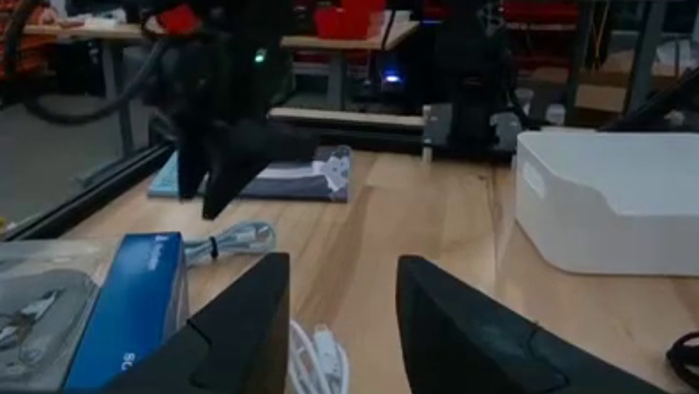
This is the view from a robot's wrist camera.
How far ahead of the fingertips is the white bin at (597, 223), measured along the gripper's pointing direction? (in cm) Roughly is fine. 31
Tell me the sideways distance I'd have to cover to line up with the white bin at (597, 223). (in cm) Roughly is fine. right: 22
